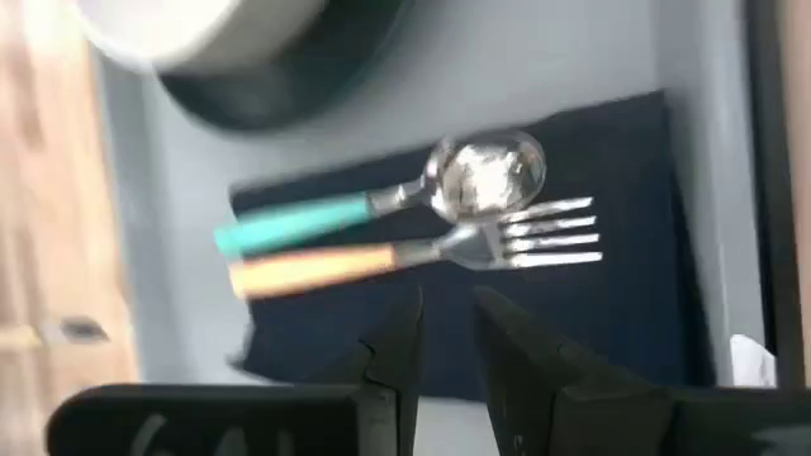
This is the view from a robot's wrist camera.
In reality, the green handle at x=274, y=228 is 2 cm wide.
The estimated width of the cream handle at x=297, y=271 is 2 cm.
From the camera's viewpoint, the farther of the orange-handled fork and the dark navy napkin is the orange-handled fork.
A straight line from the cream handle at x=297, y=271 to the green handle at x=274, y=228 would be 3 cm long.
